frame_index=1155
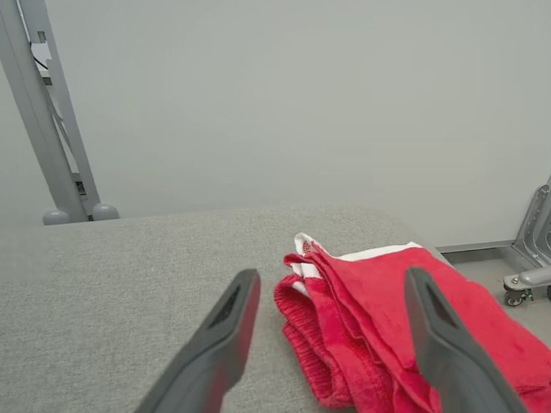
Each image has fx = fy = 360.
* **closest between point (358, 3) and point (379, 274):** point (379, 274)
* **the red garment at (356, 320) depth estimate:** 7.6 in
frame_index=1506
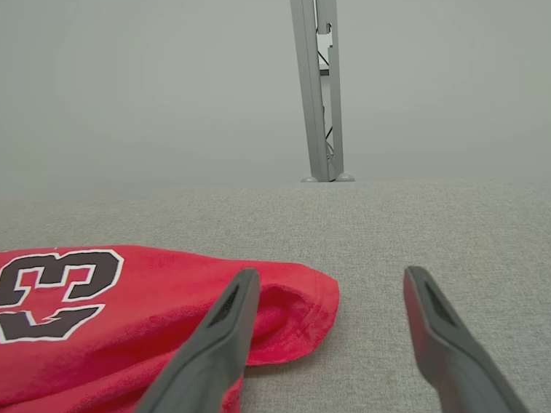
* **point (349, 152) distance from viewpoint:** 27.8 in
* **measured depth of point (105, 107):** 29.7 in
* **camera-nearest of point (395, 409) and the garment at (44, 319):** point (395, 409)
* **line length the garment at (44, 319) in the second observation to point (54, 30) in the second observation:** 26.2 in
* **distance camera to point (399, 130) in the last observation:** 26.0 in
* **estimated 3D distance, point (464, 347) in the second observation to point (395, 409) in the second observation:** 4.8 in
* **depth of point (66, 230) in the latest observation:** 15.5 in
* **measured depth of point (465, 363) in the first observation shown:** 2.6 in
